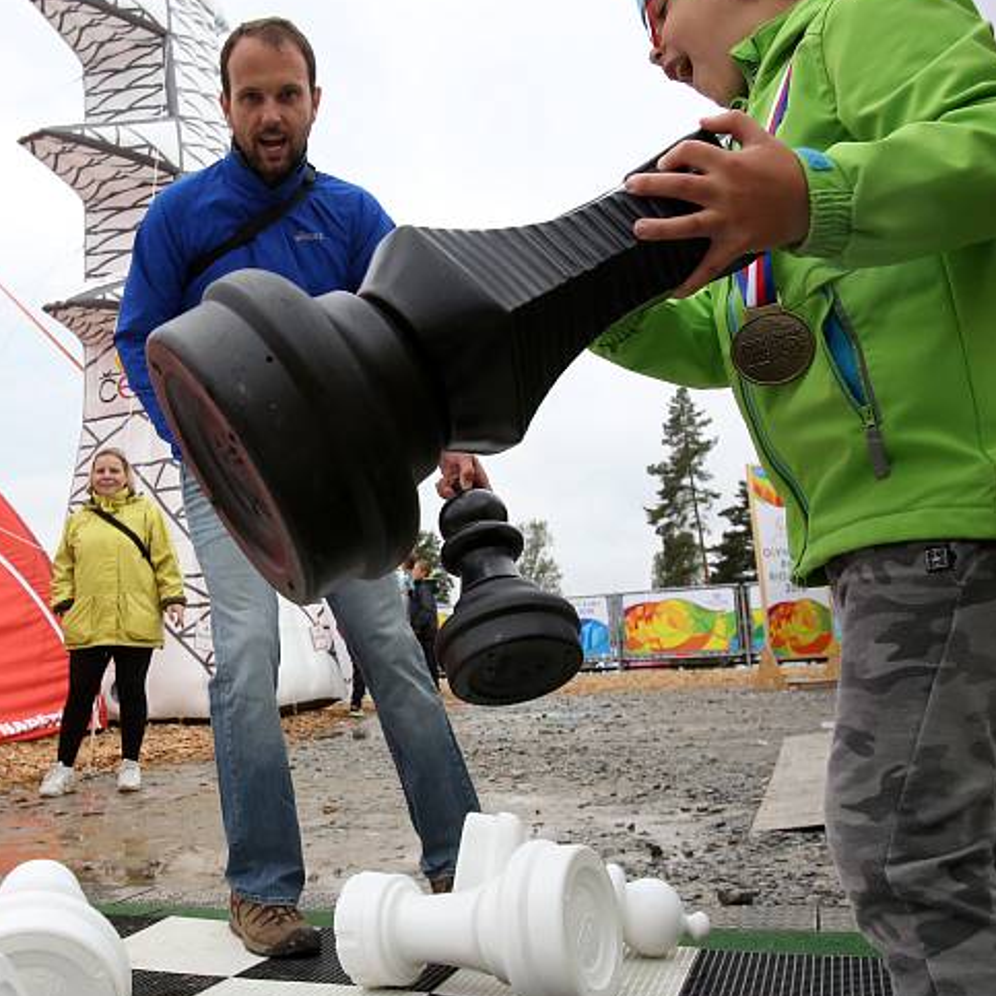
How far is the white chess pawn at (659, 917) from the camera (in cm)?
161.9
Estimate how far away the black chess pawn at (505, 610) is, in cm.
136.8
